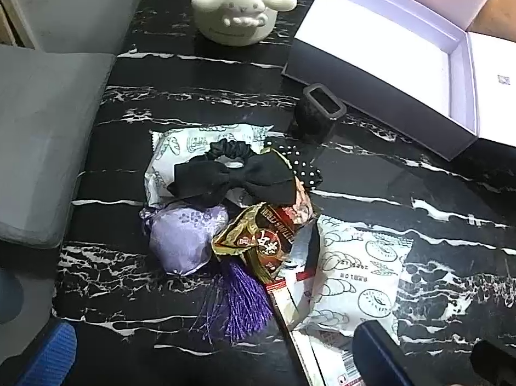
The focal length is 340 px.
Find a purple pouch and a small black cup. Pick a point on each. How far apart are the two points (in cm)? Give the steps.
Purple pouch: at (182, 238), depth ≈ 27.6 cm
Small black cup: at (318, 111), depth ≈ 32.4 cm
Difference in the image plane ≈ 18.1 cm
Depth difference = 32.4 - 27.6 = 4.8 cm
Total distance = √(difference in the image plane² + depth difference²) = √(18.1² + 4.8²) = 18.7 cm
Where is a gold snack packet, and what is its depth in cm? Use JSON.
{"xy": [262, 232], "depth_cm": 28.5}
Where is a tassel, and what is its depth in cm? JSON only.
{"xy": [242, 304], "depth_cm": 31.0}
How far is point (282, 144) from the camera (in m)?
0.36
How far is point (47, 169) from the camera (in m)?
0.69
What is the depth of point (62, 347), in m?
0.10
